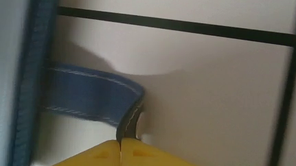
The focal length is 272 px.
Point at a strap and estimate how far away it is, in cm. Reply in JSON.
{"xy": [91, 94], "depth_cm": 11.5}
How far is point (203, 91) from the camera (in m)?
0.098
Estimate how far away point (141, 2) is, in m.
0.110
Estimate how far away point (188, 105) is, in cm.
10.0
